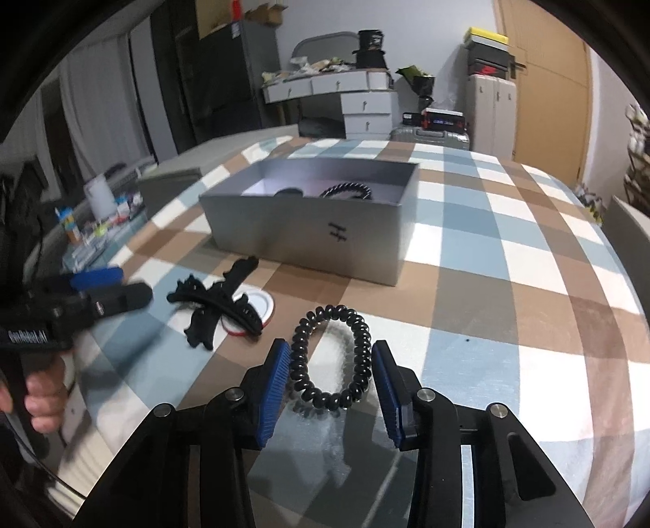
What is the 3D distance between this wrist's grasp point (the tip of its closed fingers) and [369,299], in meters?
0.055

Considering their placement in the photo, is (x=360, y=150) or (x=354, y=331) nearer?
(x=354, y=331)

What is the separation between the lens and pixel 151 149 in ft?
7.116

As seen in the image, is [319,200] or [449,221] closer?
[319,200]

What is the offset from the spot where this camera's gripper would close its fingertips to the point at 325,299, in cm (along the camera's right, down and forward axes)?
(-0.6, -2.4, 4.6)

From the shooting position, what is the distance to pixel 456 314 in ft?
0.498

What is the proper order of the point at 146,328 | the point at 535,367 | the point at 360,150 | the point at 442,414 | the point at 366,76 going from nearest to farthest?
the point at 442,414
the point at 535,367
the point at 146,328
the point at 360,150
the point at 366,76

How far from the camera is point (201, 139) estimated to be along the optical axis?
6.487 ft

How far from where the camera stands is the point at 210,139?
1.938 metres

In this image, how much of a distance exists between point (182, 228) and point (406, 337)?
321 mm

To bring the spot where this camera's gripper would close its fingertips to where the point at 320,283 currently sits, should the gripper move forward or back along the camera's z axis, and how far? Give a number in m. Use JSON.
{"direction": "forward", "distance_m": 0.059}

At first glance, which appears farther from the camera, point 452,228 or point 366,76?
point 366,76

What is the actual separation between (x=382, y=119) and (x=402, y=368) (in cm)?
173.5

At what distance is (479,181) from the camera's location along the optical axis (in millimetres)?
315

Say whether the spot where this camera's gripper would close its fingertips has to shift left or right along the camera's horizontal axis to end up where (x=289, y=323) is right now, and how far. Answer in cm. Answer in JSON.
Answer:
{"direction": "left", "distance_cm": 2.9}

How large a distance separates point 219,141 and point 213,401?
0.839m

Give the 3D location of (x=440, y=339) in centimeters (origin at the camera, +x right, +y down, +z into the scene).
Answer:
(6.6, 3.5, 14.0)

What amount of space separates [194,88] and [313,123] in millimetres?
1280

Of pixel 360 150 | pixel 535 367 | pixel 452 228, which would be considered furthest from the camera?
pixel 360 150

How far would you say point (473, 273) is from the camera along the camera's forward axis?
0.583ft

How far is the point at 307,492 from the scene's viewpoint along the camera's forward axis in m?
0.085

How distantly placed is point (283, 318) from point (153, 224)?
1.036 feet

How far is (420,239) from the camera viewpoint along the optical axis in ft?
0.709

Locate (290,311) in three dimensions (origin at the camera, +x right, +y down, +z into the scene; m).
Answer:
(-0.029, 0.021, 0.171)

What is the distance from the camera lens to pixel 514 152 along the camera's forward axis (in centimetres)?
144.4

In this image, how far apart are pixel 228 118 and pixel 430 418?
7.794 feet

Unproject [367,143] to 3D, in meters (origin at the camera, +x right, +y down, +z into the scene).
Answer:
(0.083, -0.318, 0.512)
